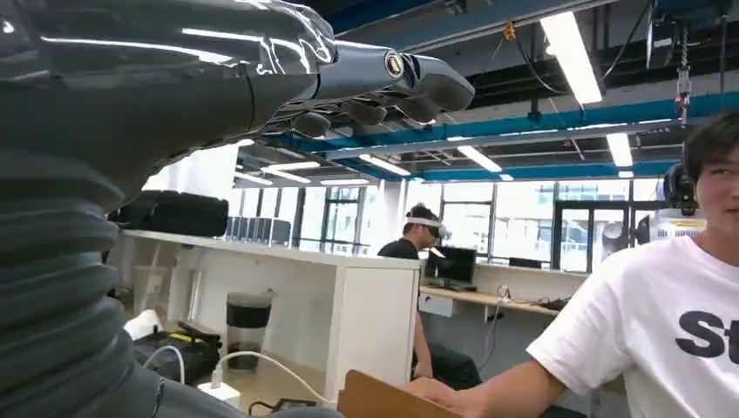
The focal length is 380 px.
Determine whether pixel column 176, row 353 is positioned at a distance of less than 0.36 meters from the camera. No
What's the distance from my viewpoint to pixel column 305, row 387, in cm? 67.4 centimeters
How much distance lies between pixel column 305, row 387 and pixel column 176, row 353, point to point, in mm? 225 millimeters
